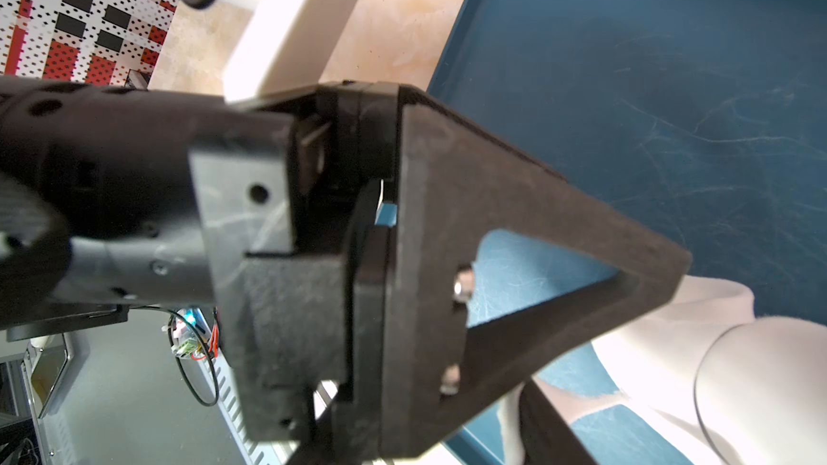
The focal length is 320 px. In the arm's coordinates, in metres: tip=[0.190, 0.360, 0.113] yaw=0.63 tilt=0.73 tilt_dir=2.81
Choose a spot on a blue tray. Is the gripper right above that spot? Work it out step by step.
Blue tray: pixel (683, 69)
Spot straight below the gripper: (435, 403)
Gap right in the image ≈ 0.084 m
Gap up in the image ≈ 0.123 m
Image right, in the arm's axes = (cos(yaw), sin(yaw)) = (cos(0.63), sin(0.63)) = (0.808, 0.589)
Image up, in the arm's axes = (-sin(yaw), cos(yaw)) = (-0.589, 0.808)
Move = gap right * image right + gap up * image up = 0.084 * (0.808, 0.589) + 0.123 * (-0.589, 0.808) = (-0.005, 0.149) m
Target = tip + move = (0.190, 0.360) + (-0.005, 0.149) = (0.185, 0.509) m
Length of the move = sqrt((-0.005)^2 + 0.149^2) = 0.149 m
Lined up (within 0.02 m)? 0.149 >= 0.02, so no
